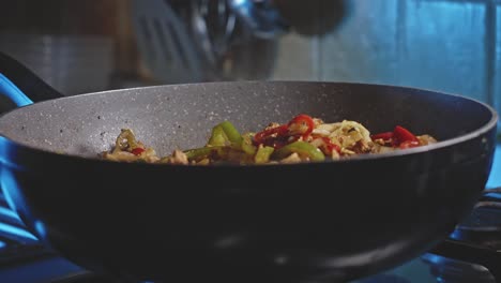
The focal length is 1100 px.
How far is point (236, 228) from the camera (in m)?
0.50
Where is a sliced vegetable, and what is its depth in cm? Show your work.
Location: (300, 150)
Endpoints: (276, 150), (324, 155)
Size in pixels = √((324 − 276)² + (155 − 150)²) = 48 px
Actual size ≈ 2.7 cm
Distance from the camera = focal length × actual size ÷ size in pixels = 1100 × 2.7 ÷ 48 = 61.9 cm
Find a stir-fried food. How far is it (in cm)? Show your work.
Location: (274, 143)
Endpoints: (101, 155), (431, 136)
Size in pixels = √((431 − 101)² + (155 − 136)²) = 331 px
Actual size ≈ 20.0 cm
Distance from the camera = focal length × actual size ÷ size in pixels = 1100 × 20.0 ÷ 331 = 66.5 cm
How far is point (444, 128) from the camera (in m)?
0.67
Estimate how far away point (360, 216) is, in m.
0.51
